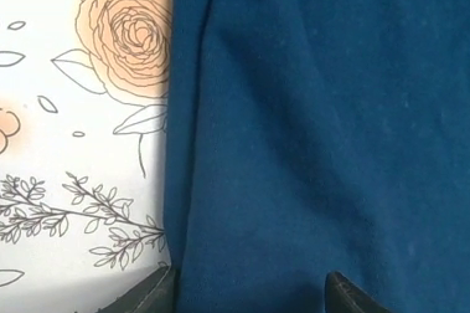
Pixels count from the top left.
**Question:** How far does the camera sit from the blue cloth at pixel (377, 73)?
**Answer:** 178 millimetres

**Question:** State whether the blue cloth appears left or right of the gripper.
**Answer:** Right

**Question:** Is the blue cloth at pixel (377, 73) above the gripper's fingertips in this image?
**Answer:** Yes

